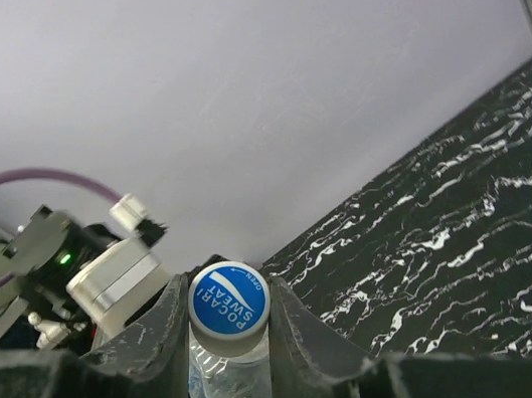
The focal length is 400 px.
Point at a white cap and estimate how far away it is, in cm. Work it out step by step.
Pixel: (229, 301)
Endpoints: (228, 261), (228, 357)
Span in pixels = 357 - 261 = 96 px
Actual span ≈ 3.2 cm
Depth = focal length · actual span / span in pixels = 400 · 3.2 / 96 = 13.3 cm
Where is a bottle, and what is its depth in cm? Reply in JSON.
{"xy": [229, 371], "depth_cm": 16.3}
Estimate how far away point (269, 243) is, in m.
0.883
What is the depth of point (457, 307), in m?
0.495
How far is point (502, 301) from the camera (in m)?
0.461
